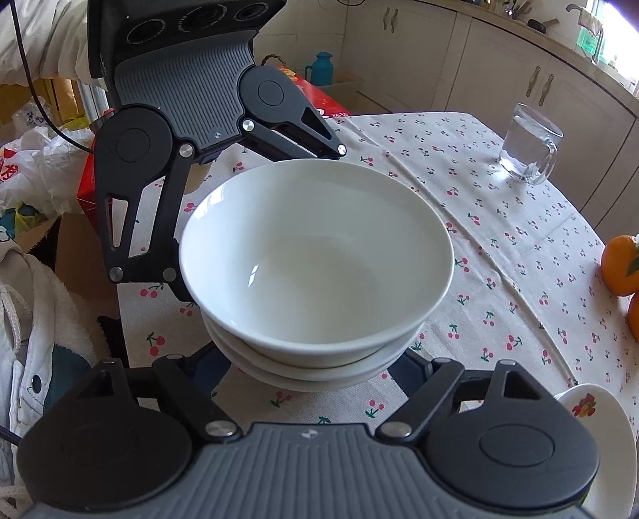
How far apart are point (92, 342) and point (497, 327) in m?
0.382

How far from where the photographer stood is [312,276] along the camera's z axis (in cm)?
14.4

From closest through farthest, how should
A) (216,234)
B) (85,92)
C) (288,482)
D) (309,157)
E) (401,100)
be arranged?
(288,482), (216,234), (309,157), (85,92), (401,100)

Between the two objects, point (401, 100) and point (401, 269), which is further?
point (401, 100)

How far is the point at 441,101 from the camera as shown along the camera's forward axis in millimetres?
1104

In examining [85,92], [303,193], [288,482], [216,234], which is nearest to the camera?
[288,482]

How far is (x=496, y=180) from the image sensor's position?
32.4cm

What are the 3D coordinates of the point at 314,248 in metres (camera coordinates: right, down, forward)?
(0.003, -0.013, 0.151)

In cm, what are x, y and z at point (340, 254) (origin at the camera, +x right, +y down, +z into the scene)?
(1.6, -1.0, 14.9)

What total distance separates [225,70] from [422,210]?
0.427 ft

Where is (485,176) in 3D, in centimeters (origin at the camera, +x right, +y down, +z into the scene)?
(23.0, -12.8, 32.5)

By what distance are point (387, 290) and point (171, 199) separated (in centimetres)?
11.2

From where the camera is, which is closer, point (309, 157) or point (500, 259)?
point (309, 157)

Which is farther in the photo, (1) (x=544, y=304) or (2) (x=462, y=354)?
(1) (x=544, y=304)

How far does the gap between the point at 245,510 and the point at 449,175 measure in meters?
0.361

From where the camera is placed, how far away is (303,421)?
155 millimetres

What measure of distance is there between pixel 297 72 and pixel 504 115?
3.836ft

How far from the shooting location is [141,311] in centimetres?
18.2

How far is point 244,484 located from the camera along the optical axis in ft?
0.128

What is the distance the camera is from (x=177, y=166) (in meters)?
0.131

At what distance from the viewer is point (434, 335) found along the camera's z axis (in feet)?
0.632

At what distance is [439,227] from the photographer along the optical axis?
0.115 metres

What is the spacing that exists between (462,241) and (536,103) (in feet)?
3.334
